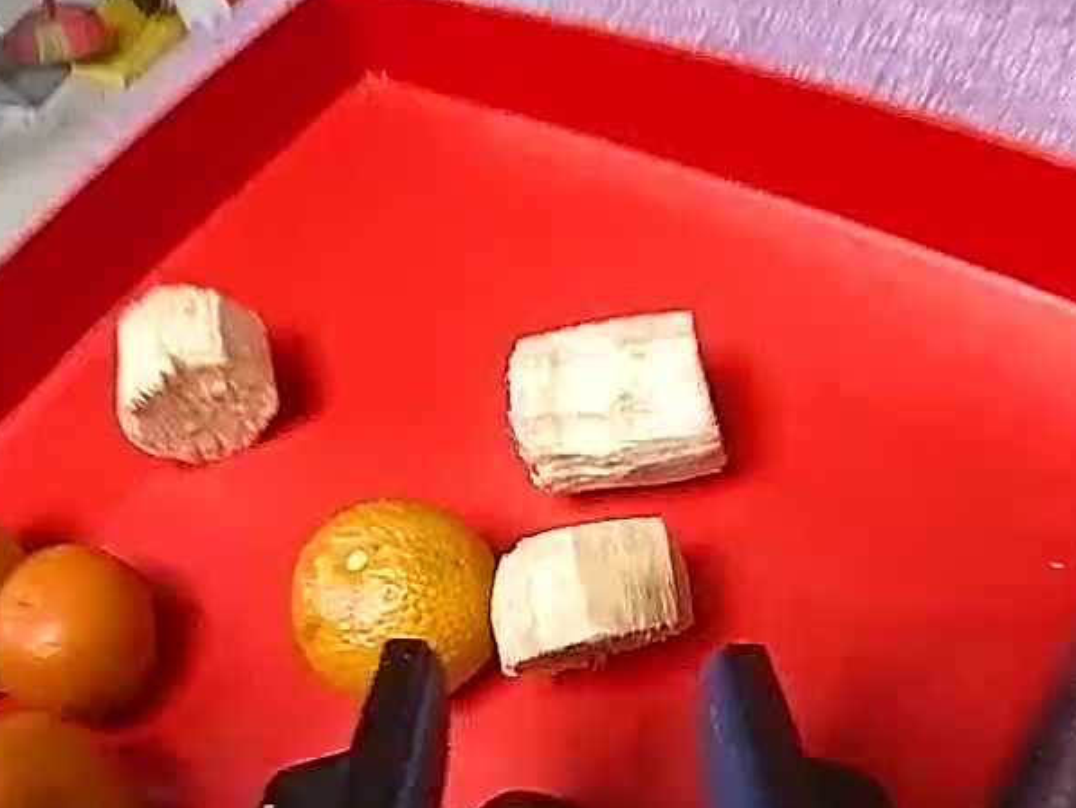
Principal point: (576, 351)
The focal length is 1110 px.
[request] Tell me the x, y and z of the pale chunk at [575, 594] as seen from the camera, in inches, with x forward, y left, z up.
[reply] (6.0, -0.1, -1.1)
